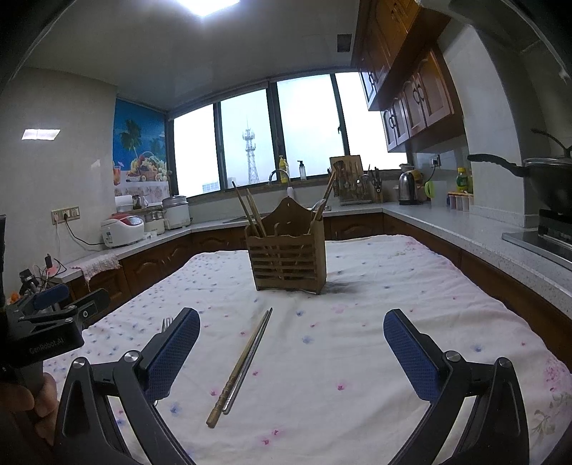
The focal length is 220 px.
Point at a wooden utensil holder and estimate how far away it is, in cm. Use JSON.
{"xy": [290, 260], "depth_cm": 41.5}
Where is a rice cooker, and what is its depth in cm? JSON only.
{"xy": [175, 207], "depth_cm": 180.2}
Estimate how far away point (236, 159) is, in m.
2.292
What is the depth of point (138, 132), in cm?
174.5
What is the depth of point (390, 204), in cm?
157.9
